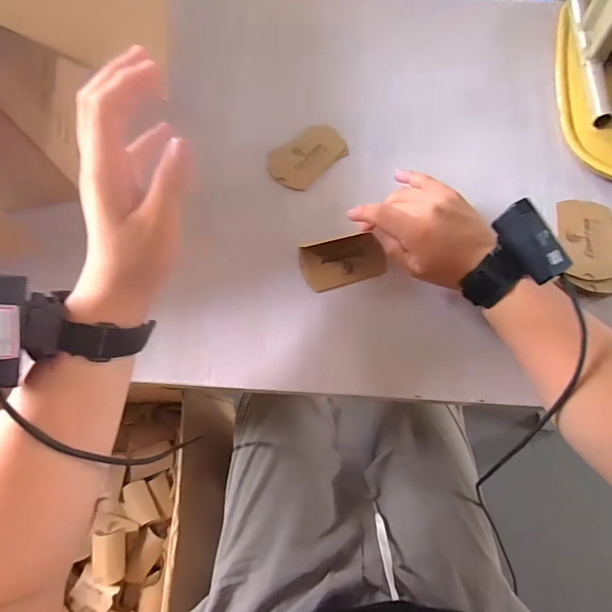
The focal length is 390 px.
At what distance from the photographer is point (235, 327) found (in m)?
0.431

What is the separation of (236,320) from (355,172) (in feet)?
0.736

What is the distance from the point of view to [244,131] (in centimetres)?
52.9

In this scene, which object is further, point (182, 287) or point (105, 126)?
point (182, 287)

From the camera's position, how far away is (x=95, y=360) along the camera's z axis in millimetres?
290

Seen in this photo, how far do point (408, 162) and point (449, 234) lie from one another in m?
0.171

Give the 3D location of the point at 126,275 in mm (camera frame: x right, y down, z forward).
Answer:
(-122, -21, 284)

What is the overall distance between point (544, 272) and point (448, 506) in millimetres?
357

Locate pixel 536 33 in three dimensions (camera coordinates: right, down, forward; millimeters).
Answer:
(318, -374, 525)

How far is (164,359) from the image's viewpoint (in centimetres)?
41.2

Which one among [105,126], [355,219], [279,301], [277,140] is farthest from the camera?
[277,140]

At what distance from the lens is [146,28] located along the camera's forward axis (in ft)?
1.383

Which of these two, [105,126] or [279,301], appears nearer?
[105,126]

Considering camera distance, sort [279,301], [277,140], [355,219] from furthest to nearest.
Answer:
[277,140], [279,301], [355,219]

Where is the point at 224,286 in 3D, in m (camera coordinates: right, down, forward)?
(-0.091, -0.022, 0.457)

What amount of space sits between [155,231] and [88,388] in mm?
124

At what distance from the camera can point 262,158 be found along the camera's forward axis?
50.0 centimetres

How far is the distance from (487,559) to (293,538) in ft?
0.821

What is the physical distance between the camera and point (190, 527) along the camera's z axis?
2.013 ft

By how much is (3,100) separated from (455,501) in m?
0.660

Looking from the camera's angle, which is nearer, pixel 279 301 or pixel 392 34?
pixel 279 301

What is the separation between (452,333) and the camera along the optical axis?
0.387m

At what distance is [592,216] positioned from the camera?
400 mm
